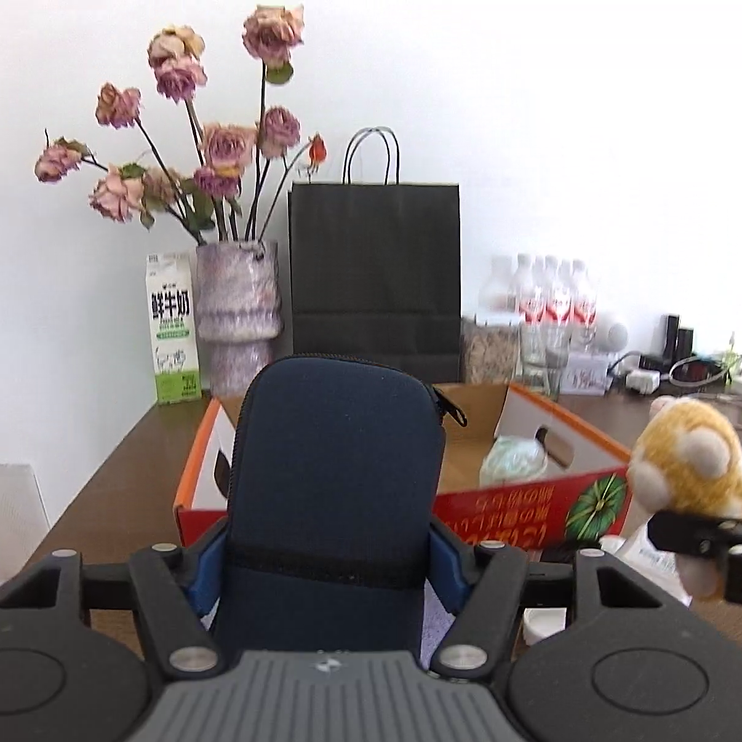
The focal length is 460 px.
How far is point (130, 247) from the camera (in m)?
0.705
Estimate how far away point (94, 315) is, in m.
0.738
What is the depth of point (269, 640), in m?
0.118
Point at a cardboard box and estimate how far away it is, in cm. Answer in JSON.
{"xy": [581, 498], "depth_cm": 28.2}
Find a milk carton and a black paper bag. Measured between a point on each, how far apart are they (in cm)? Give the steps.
Milk carton: at (167, 271), depth ≈ 64.4 cm
Black paper bag: at (372, 254), depth ≈ 64.2 cm
Difference across the image ≈ 30.8 cm
Depth difference = 64.4 - 64.2 = 0.2 cm
Straight-line distance = √(difference across the image² + depth difference²) = √(30.8² + 0.2²) = 30.8 cm
